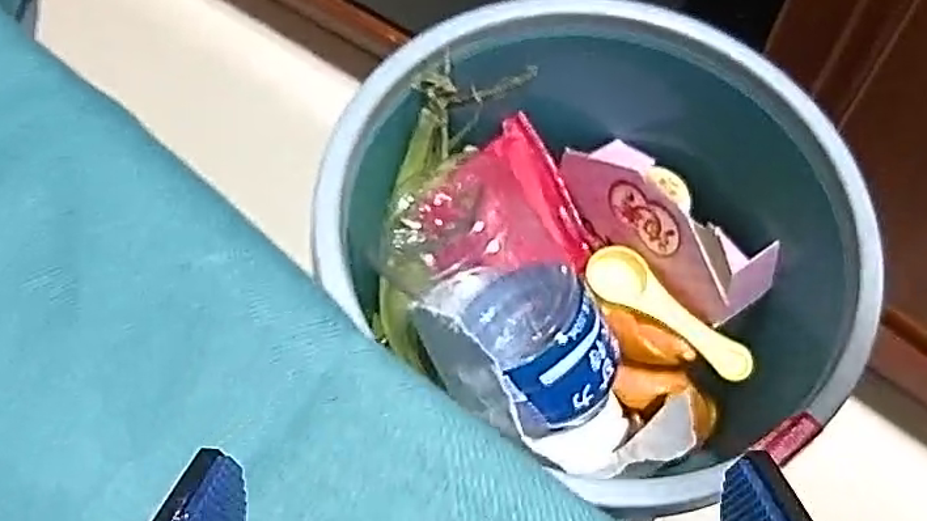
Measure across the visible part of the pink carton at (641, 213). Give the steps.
Actual span ≈ 12.2 cm
Opposite edges: (561, 158), (761, 296)
Span in pixels = √((761 - 561)² + (296 - 158)²) = 243 px
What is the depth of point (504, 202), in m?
0.405
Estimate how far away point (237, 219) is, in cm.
24.8
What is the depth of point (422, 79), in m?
0.350
